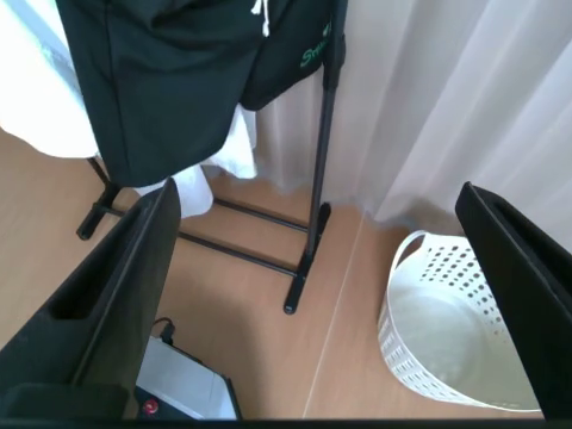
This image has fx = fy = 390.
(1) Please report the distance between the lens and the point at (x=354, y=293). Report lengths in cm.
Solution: 122.0 cm
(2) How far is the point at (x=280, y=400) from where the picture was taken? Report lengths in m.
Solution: 1.080 m
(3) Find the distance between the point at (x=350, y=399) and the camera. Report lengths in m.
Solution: 1.086 m
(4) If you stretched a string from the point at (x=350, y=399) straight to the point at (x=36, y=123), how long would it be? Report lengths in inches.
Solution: 39.8 in
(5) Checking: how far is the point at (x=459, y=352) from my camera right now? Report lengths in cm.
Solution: 112.5 cm
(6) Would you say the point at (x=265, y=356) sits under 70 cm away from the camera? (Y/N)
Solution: N
